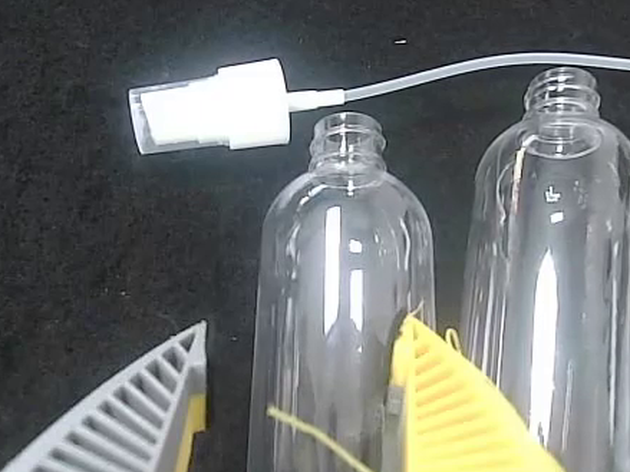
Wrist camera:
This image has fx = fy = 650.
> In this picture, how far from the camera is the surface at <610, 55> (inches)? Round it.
9 in
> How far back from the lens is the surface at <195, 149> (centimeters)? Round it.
19 cm
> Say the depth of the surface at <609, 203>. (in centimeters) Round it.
16 cm
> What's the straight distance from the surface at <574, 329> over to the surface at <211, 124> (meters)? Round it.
0.11 m
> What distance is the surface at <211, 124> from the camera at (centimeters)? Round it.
18 cm
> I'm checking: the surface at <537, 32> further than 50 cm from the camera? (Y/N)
N
